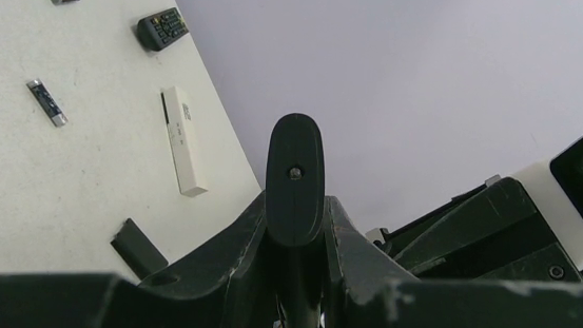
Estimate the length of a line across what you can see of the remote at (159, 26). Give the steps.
True span ≈ 4.4 cm
Edge pixels: (154, 15), (168, 44)
Span in pixels = √((168 - 154)² + (44 - 15)²) = 32 px
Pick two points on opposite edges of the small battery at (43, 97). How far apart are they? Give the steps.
True span ≈ 4.4 cm
Edge pixels: (31, 80), (62, 125)
Span in pixels = √((62 - 31)² + (125 - 80)²) = 55 px
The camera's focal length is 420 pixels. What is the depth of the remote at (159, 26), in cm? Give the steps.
Depth = focal length × true span / span in pixels = 420 × 4.4 / 32 = 57.8 cm
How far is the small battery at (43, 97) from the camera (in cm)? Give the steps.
Depth = focal length × true span / span in pixels = 420 × 4.4 / 55 = 33.6 cm
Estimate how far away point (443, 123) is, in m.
0.805
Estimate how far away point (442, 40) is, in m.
0.774
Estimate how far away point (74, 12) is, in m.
0.446
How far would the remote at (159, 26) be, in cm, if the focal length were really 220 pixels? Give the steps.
Depth = focal length × true span / span in pixels = 220 × 4.4 / 32 = 30.3 cm
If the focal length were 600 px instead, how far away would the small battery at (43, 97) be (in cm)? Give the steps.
Depth = focal length × true span / span in pixels = 600 × 4.4 / 55 = 48.0 cm
